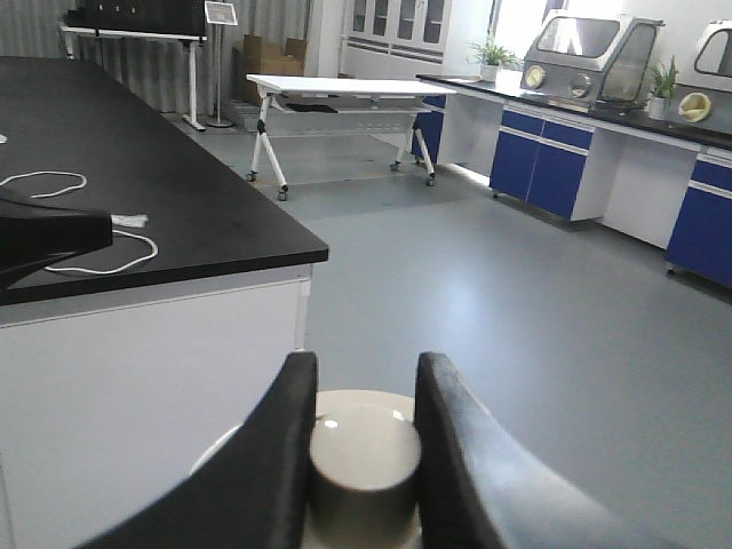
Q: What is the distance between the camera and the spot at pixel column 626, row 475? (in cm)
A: Roughly 160.7 cm.
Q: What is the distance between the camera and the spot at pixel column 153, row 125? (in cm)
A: Roughly 184.3 cm.
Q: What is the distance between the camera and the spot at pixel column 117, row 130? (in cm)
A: Roughly 170.0 cm.
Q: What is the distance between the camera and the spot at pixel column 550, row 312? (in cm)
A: Roughly 252.6 cm.
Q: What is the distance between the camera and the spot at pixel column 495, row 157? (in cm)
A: Roughly 410.3 cm.
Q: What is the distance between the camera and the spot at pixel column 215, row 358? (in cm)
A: Roughly 103.0 cm.
